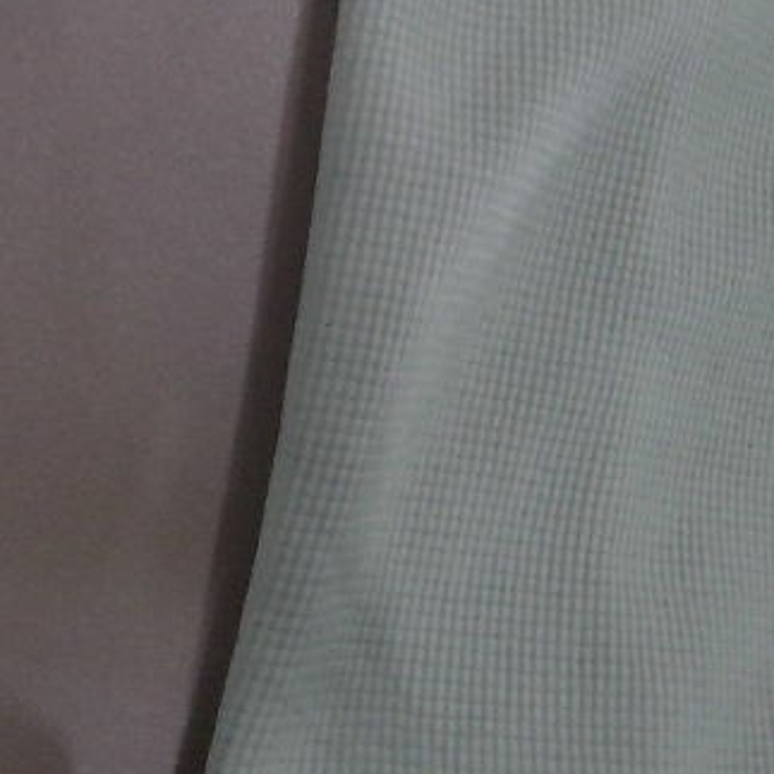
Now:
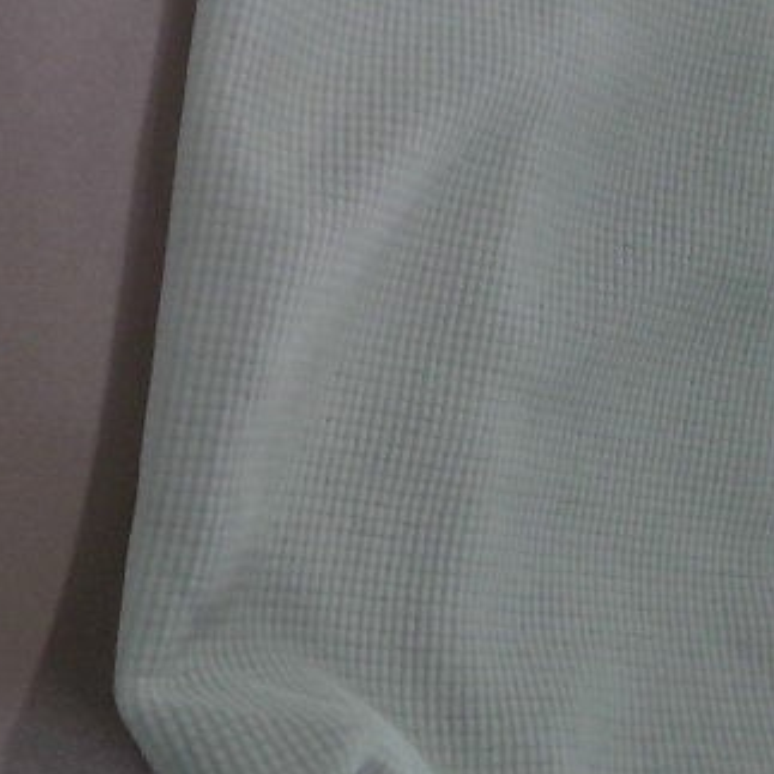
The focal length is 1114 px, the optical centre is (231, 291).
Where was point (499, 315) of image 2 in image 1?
[641, 261]
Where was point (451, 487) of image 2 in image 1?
[593, 433]
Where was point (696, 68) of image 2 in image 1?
out of view
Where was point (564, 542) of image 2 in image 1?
[702, 492]
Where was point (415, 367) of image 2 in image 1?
[559, 312]
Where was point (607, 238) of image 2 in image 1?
[747, 186]
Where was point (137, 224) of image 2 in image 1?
[289, 160]
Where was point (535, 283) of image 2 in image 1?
[677, 230]
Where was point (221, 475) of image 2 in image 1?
[374, 413]
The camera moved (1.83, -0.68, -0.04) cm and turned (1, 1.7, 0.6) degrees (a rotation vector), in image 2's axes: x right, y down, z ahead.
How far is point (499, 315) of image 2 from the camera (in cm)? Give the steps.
Match in image 1: (641, 261)
Lens distortion: small
Without the rotation = (641, 261) rotated by (-1, -1.7, -0.6) degrees = (603, 277)
Parallax in x = 603 − 499 = 104 px
Pixels from centre = 603 − 231 = 372 px
Depth = (focal length × move right − pixels from centre × move ahead) / parallax = (1114 × 1.83 − 372 × (-0.04)) / 104 = (2038.62 − (-14.88)) / 104 = 2053.5 / 104 = 19.7 cm
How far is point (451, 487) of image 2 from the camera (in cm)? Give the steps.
Match in image 1: (593, 433)
Lens distortion: small
Without the rotation = (593, 433) rotated by (-1, -1.7, -0.6) degrees = (559, 448)
Parallax in x = 559 − 451 = 108 px
Pixels from centre = 559 − 231 = 328 px
Depth = (focal length × move right − pixels from centre × move ahead) / parallax = (1114 × 1.83 − 328 × (-0.04)) / 108 = (2038.62 − (-13.12)) / 108 = 2051.74 / 108 = 19.0 cm
